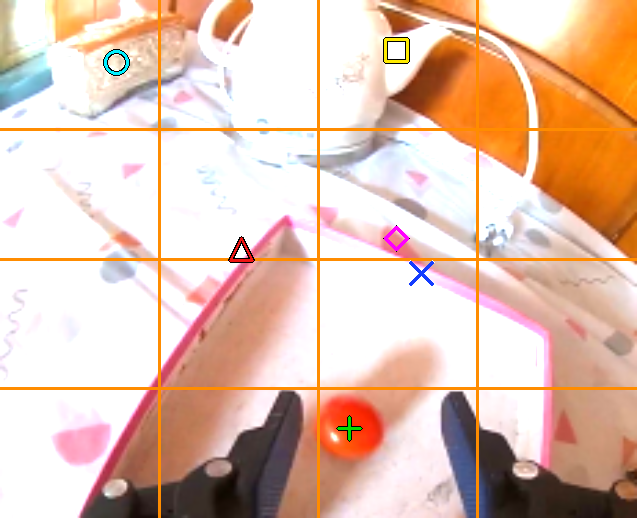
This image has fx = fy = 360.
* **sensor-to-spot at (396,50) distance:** 27.0 cm
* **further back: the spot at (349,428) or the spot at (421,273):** the spot at (421,273)
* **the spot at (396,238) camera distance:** 25.2 cm
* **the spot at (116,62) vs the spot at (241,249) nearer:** the spot at (241,249)
